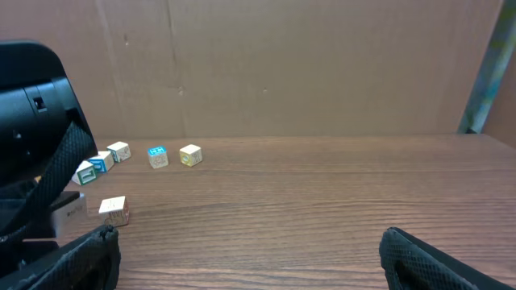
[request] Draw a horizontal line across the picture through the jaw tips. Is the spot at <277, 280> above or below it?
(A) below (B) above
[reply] A
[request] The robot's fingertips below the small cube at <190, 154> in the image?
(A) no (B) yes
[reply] B
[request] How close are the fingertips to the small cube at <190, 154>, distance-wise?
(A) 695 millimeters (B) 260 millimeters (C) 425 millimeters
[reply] C
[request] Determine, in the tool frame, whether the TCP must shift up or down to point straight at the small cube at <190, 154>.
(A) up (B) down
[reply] B
